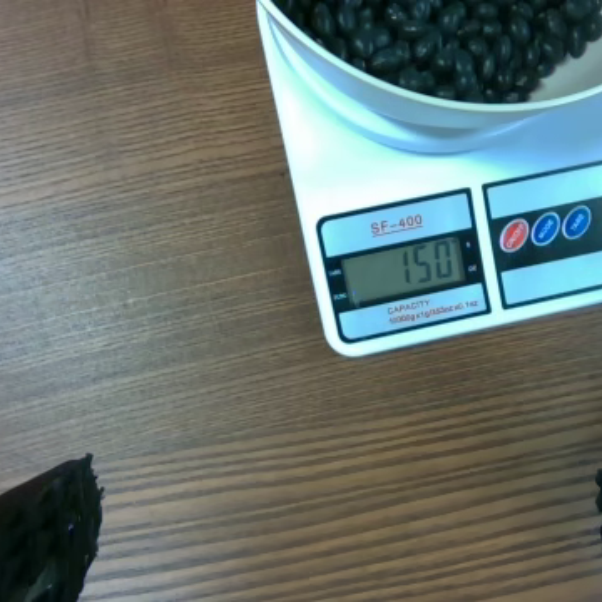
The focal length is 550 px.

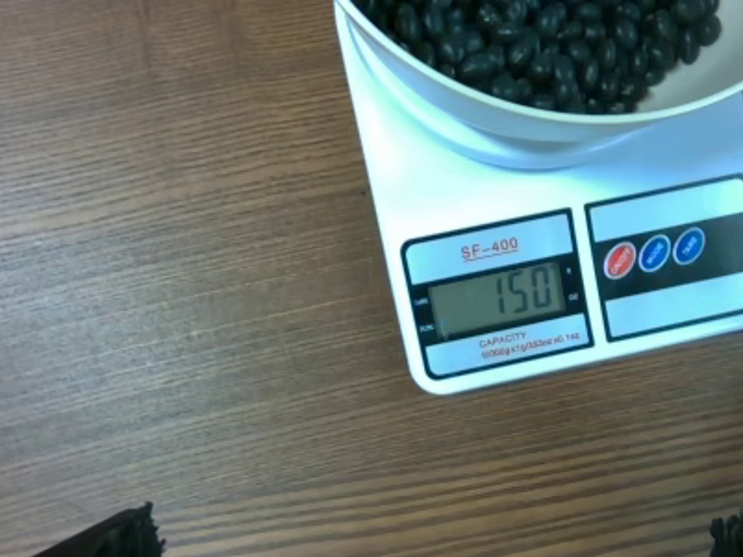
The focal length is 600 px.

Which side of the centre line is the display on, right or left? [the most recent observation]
Right.
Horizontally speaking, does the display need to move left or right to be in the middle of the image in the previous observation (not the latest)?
Left.
